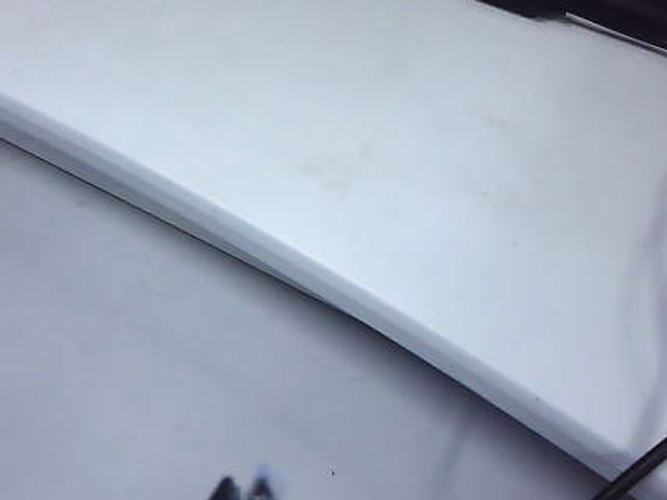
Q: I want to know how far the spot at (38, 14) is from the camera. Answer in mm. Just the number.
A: 299
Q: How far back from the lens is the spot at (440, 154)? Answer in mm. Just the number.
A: 268
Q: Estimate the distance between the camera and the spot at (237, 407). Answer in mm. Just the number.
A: 253
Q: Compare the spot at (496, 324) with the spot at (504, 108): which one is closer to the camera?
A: spot at (496, 324)
